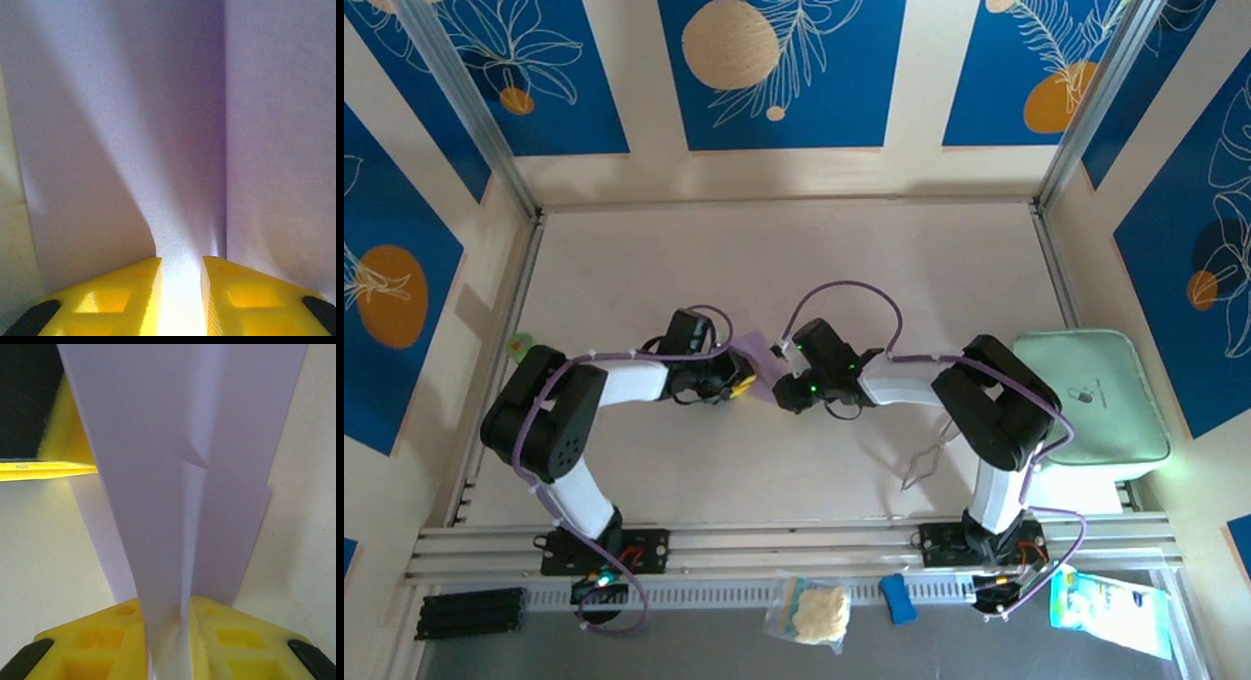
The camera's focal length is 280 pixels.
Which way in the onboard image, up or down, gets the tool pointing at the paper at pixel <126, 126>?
up
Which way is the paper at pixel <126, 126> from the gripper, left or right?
left
